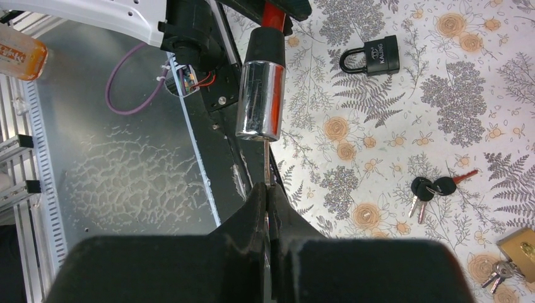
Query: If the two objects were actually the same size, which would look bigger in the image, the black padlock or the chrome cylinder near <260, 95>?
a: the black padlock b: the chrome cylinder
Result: b
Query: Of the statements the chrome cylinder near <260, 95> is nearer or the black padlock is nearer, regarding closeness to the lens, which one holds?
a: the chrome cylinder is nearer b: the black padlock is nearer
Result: a
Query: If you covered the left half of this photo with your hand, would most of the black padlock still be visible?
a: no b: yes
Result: b
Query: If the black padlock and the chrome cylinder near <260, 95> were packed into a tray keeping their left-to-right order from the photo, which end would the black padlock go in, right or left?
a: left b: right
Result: b
